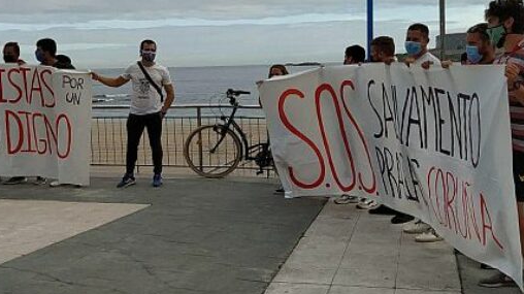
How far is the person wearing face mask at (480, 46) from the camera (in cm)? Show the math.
Endpoints: (479, 23), (479, 64)
Actual size ~ 32.7 cm
Apparent size = 64 - 23 = 41 px
Focal length ~ 720 px
Distance from the camera = focal length * actual size / apparent size = 720 * 32.7 / 41 = 574.2 cm
